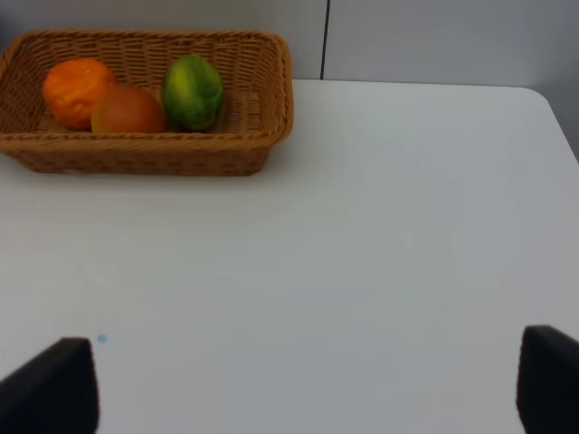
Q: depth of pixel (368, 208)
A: About 20.5in.
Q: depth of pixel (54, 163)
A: About 20.2in.
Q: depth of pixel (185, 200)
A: About 20.4in.
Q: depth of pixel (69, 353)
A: About 4.1in.
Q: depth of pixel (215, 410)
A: About 15.1in.
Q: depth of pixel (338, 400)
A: About 15.4in.
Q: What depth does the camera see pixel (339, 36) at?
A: Close to 24.2in.
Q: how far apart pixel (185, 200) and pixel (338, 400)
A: Straight line: 9.3in.
